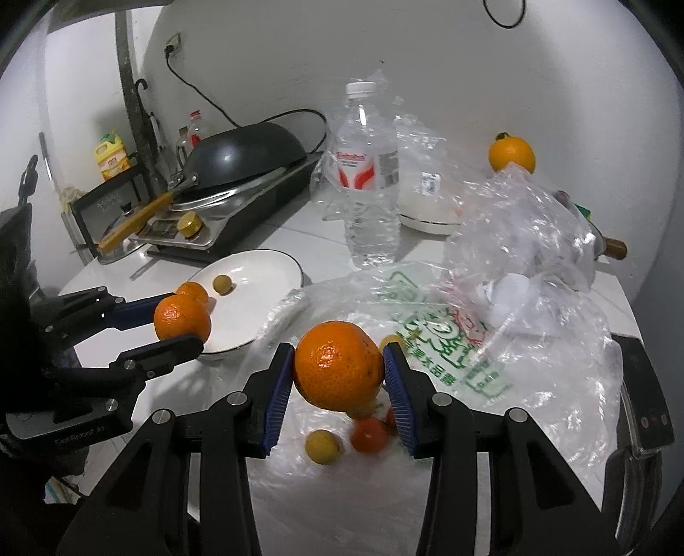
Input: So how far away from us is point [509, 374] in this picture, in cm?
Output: 18.3 cm.
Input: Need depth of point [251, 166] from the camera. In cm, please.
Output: 45.2 cm.
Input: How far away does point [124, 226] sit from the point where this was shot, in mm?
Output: 361 mm.
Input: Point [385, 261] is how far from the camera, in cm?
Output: 32.8 cm.
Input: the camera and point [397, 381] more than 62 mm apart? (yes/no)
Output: Yes.
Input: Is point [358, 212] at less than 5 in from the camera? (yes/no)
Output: No.
